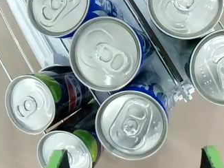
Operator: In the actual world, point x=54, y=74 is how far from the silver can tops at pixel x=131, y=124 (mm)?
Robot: Approximately 98 mm.
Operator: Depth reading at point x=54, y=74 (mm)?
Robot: Approximately 231 mm.
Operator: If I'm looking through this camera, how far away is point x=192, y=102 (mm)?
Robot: Approximately 299 mm.
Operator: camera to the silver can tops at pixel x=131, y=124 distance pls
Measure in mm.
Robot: Approximately 171 mm.
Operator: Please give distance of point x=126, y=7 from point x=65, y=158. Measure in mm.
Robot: Approximately 214 mm.
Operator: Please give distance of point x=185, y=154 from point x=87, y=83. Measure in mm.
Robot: Approximately 202 mm.
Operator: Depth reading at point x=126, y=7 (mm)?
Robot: Approximately 295 mm.
